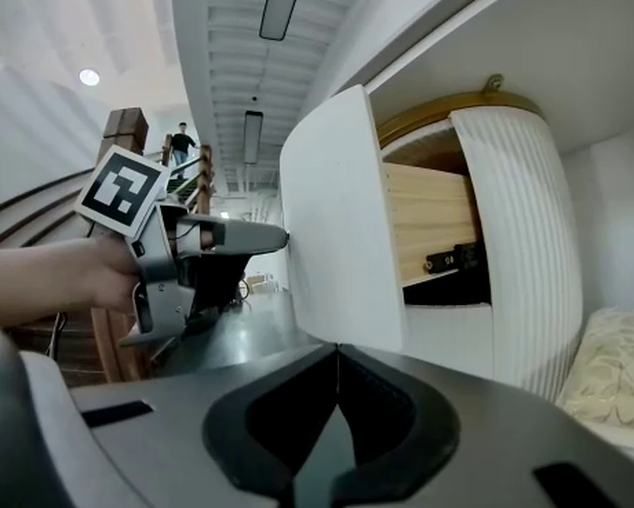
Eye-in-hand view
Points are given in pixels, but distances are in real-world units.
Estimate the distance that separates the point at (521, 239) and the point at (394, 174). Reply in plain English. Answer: Going straight from the point at (521, 239) to the point at (394, 174) covers 0.153 m.
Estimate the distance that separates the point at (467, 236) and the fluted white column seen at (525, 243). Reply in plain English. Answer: Going straight from the point at (467, 236) to the fluted white column seen at (525, 243) covers 0.066 m.
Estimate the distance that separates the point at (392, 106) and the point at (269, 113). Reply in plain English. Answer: Going straight from the point at (392, 106) to the point at (269, 113) covers 3.026 m.
